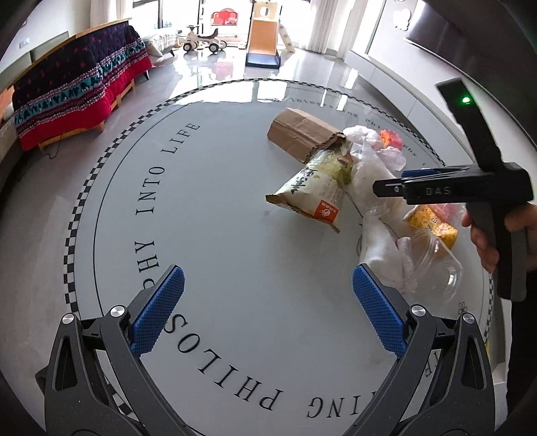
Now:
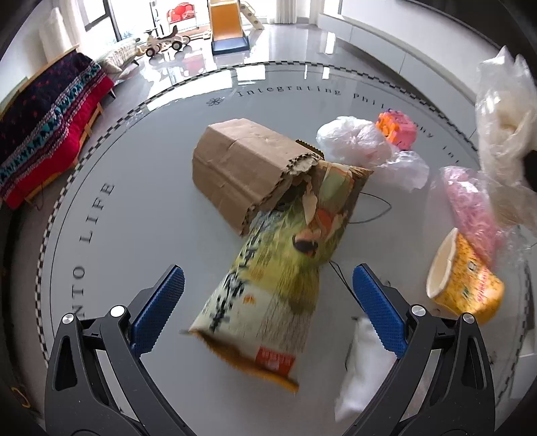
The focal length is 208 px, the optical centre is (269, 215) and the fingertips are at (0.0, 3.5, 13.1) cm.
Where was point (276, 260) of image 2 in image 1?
[329, 164]
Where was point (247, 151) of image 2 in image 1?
[313, 123]
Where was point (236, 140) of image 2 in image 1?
[306, 117]
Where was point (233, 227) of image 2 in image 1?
[299, 159]
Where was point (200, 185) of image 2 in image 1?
[274, 139]
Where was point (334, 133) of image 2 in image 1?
[353, 132]
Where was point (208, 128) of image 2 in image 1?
[287, 109]
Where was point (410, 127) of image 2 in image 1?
[398, 141]
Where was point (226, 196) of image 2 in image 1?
[298, 142]
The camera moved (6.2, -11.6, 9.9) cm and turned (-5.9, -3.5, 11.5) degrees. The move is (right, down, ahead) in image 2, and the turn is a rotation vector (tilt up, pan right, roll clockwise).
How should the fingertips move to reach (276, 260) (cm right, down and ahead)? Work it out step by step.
Same point in image 1: (329, 164)
Lens distortion: small
Corrected for the turn = (329, 164) rotated by (5.9, 3.5, -11.5) degrees = (331, 127)
Disparity in y = 127 - 260 = -133 px
Pixels from centre = 127 - 215 = -88 px
Depth = (focal length * move down - pixels from centre * move ahead) / disparity = (208 * (-11.6) - (-88) * 9.9) / (-133) = (-2412.8 - (-871.2)) / (-133) = -1541.6 / (-133) = 11.6 cm
Right of the camera = (x - centre x) * depth / focal length = (276 - 269) * 11.6 / 208 = 0.4 cm
Down from the camera = (y - centre y) * depth / focal length = (260 - 215) * 11.6 / 208 = 2.5 cm
Offset = (right, down, depth) - fingertips = (0.4, 2.5, 11.6) - (0.0, 3.5, 13.1) = (0.4, -1.0, -1.5) cm
Between the fingers? maybe
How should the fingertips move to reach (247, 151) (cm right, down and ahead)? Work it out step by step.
Same point in image 1: (313, 123)
Lens distortion: too large to triangulate
Depth ~ 14.0 cm
Right of the camera = (x - centre x) * depth / focal length = (247 - 269) * 14.0 / 208 = -1.5 cm
Down from the camera = (y - centre y) * depth / focal length = (151 - 215) * 14.0 / 208 = -4.3 cm
Offset = (right, down, depth) - fingertips = (-1.5, -4.3, 14.0) - (0.0, 3.5, 13.1) = (-1.5, -7.8, 0.9) cm
Between the fingers? no
